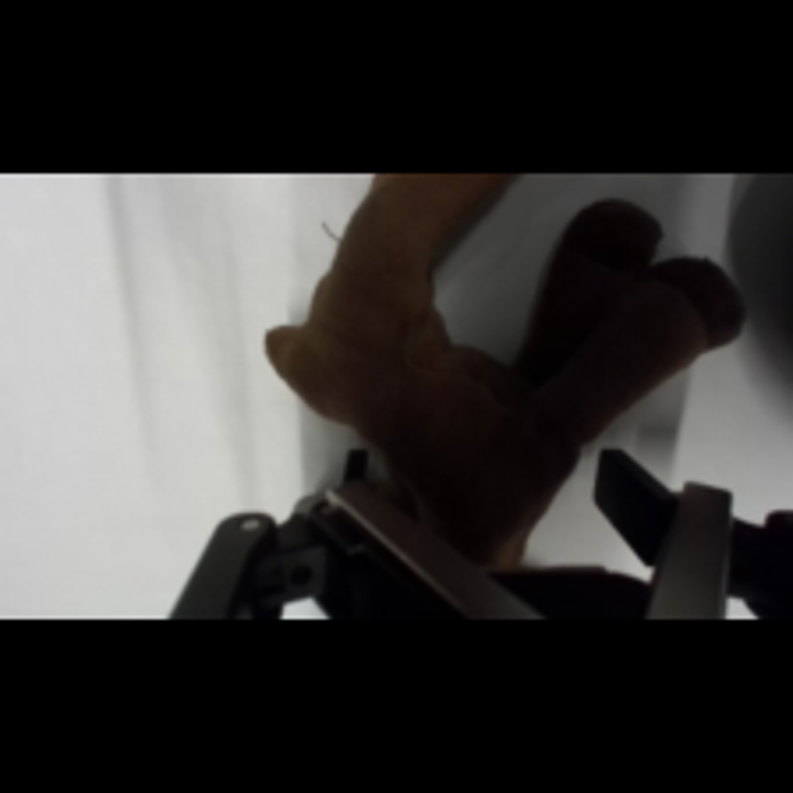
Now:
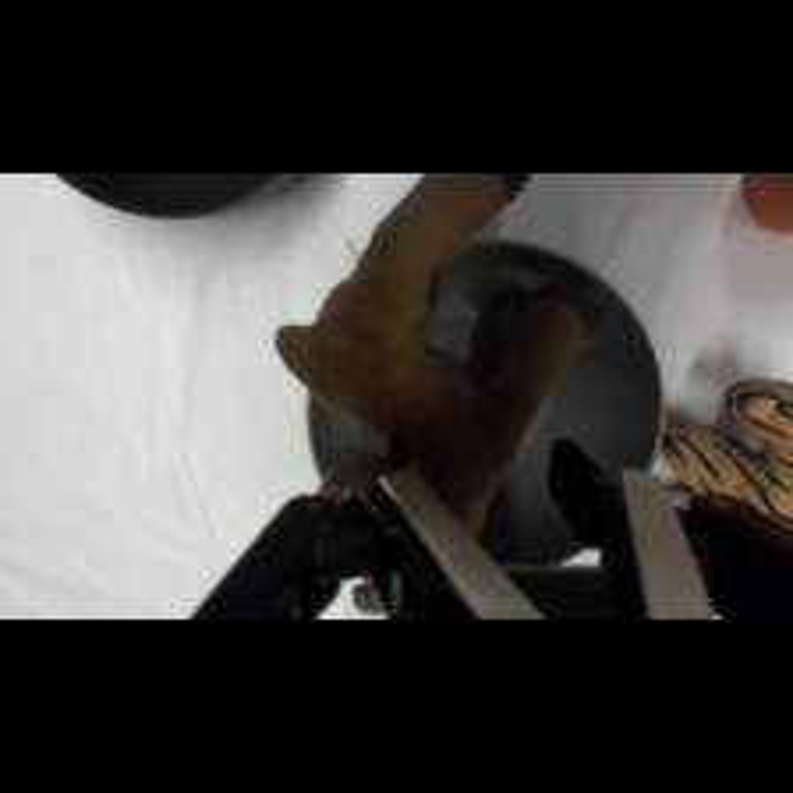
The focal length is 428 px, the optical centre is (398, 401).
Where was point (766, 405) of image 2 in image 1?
out of view
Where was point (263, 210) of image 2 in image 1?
out of view
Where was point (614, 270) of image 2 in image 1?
out of view
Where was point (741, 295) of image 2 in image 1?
out of view
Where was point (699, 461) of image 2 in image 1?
out of view
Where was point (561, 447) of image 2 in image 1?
on the gripper
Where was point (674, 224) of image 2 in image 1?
out of view
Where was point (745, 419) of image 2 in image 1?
out of view
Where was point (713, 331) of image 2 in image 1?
out of view
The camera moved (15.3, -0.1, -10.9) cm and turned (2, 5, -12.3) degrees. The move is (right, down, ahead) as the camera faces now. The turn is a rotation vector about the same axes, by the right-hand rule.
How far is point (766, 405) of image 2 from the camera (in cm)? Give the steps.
Same point in image 1: out of view, so can't triangulate
Depth by eye ≈ 20.5 cm
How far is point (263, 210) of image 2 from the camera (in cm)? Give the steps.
Same point in image 1: out of view, so can't triangulate
Depth by eye ≈ 25.6 cm
